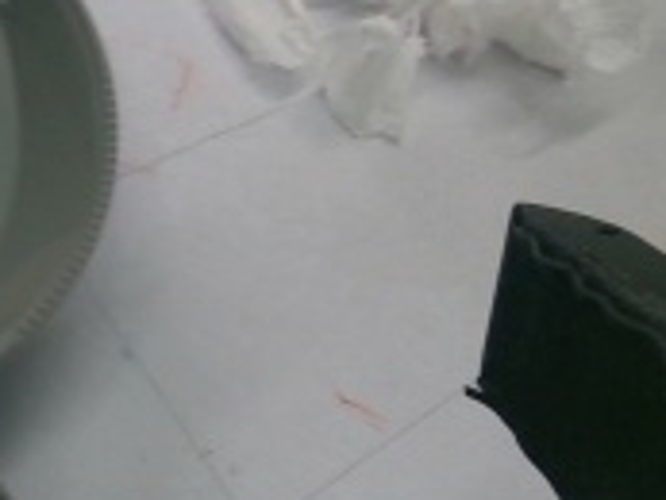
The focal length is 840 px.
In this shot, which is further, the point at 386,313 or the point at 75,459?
the point at 386,313

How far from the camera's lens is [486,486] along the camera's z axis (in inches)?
8.03

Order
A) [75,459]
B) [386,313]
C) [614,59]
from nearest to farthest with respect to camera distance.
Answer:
1. [75,459]
2. [386,313]
3. [614,59]

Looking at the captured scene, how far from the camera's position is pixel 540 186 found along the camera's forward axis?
265mm

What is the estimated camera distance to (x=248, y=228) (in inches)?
8.55

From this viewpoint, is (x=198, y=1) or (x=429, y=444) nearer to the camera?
(x=429, y=444)

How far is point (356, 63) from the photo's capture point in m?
0.25

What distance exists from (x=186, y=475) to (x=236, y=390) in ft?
0.08

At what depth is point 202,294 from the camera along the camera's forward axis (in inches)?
7.94

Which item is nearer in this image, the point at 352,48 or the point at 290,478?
the point at 290,478

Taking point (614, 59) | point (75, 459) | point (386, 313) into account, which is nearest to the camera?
point (75, 459)

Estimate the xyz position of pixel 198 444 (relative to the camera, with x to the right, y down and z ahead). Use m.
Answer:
(-0.030, 0.043, 0.181)

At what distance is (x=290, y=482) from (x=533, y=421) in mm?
93

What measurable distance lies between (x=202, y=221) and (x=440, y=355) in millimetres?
69

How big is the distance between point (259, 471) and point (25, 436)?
0.05 metres

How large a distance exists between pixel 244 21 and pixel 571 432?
0.18 meters

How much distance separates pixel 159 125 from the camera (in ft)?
0.73

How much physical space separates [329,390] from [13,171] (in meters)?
0.09

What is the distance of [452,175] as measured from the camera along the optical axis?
0.833 ft

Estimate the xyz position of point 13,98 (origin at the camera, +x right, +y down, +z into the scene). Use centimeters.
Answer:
(-8.3, -4.0, 21.0)

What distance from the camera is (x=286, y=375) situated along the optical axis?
7.82 inches

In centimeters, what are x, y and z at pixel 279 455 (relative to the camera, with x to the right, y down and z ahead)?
(-1.2, 4.6, 18.7)

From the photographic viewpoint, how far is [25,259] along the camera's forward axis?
0.591 feet
